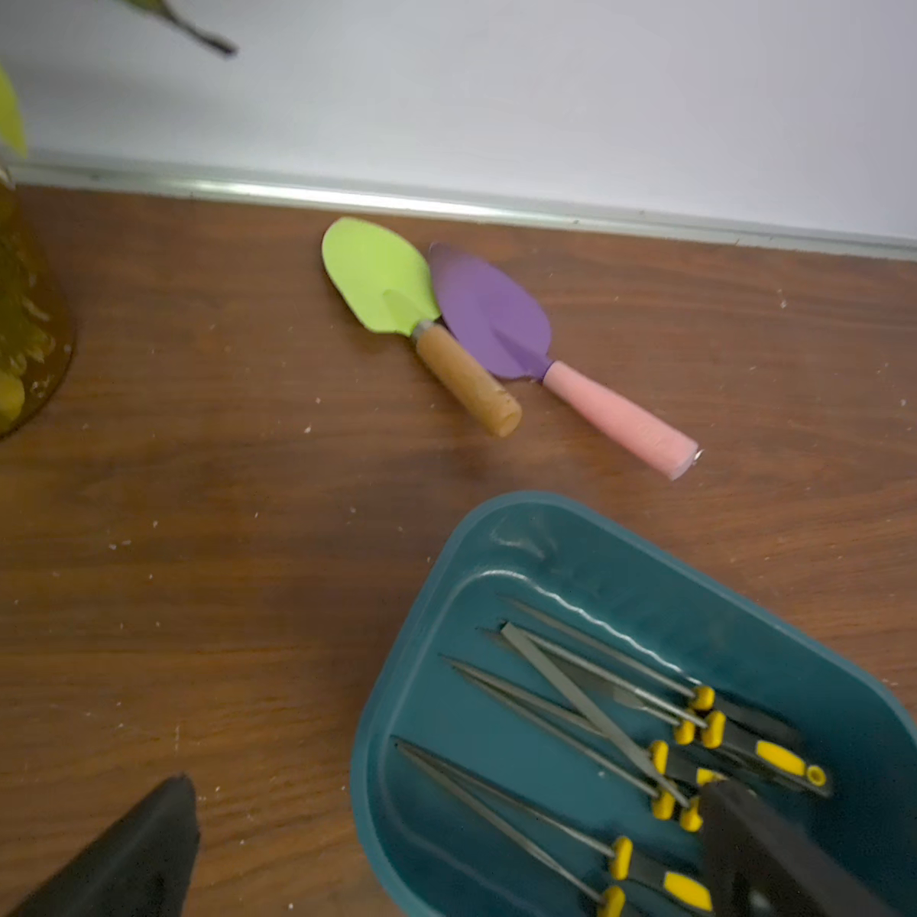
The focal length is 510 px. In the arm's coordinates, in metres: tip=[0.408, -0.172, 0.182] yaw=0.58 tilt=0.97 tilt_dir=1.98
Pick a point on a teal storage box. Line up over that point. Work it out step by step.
Teal storage box: at (539, 549)
Spot straight below the gripper: (372, 787)
Gap right in the image ≈ 0.082 m
Gap up in the image ≈ 0.100 m
Image right, in the arm's axes = (cos(yaw), sin(yaw)) = (cos(0.58), sin(0.58)) = (0.836, 0.548)
Image up, in the arm's axes = (-sin(yaw), cos(yaw)) = (-0.548, 0.836)
Move = gap right * image right + gap up * image up = 0.082 * (0.836, 0.548) + 0.100 * (-0.548, 0.836) = (0.014, 0.129) m
Goal = tip + move = (0.408, -0.172) + (0.014, 0.129) = (0.422, -0.043) m
Distance to move = sqrt(0.014^2 + 0.129^2) = 0.130 m
Already lined up (within 0.02 m)? 0.130 >= 0.02, so no
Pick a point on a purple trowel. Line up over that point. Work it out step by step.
Purple trowel: at (498, 322)
Spot straight below the gripper: (372, 787)
Gap right in the image ≈ 0.076 m
Gap up in the image ≈ 0.262 m
Image right, in the arm's axes = (cos(yaw), sin(yaw)) = (cos(0.58), sin(0.58)) = (0.836, 0.548)
Image up, in the arm's axes = (-sin(yaw), cos(yaw)) = (-0.548, 0.836)
Move = gap right * image right + gap up * image up = 0.076 * (0.836, 0.548) + 0.262 * (-0.548, 0.836) = (-0.080, 0.261) m
Goal = tip + move = (0.408, -0.172) + (-0.080, 0.261) = (0.328, 0.089) m
Distance to move = sqrt((-0.080)^2 + 0.261^2) = 0.273 m
Already lined up (within 0.02 m)? 0.273 >= 0.02, so no
